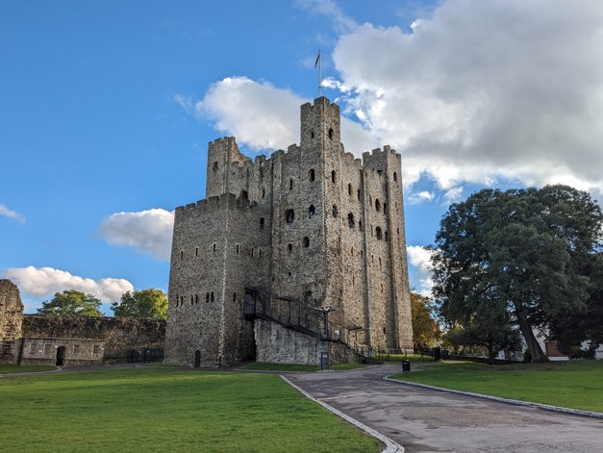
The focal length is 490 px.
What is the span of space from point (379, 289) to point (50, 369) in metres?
27.9

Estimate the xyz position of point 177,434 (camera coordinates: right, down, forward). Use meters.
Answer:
(-2.29, 3.83, 8.94)

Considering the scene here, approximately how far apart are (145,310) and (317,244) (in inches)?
1435

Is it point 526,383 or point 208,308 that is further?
point 208,308

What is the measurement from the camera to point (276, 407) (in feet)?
42.5

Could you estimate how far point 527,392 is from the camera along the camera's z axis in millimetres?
16658

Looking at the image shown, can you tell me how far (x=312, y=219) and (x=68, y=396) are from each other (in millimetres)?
27447

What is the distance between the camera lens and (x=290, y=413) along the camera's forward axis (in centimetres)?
1178

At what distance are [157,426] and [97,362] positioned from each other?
1431 inches

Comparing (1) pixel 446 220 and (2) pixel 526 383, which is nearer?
(2) pixel 526 383

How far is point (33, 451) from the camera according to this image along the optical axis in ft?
24.8

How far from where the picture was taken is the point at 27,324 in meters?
39.6

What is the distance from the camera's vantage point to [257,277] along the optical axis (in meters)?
41.7

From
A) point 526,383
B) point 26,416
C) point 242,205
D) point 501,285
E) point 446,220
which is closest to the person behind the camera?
point 26,416

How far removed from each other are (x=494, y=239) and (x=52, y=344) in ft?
115

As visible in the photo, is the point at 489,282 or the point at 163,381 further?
the point at 489,282

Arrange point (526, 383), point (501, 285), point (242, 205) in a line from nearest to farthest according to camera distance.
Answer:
point (526, 383) < point (501, 285) < point (242, 205)

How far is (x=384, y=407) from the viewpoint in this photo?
13638 millimetres

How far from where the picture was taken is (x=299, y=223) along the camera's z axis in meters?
42.1

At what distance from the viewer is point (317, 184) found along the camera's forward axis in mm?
41724

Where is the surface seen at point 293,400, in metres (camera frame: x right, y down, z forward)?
(-0.23, 5.16, 14.38)

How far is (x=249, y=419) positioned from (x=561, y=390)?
12384 millimetres

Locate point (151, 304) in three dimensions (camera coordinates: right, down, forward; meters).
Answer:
(-20.74, 10.77, 67.03)
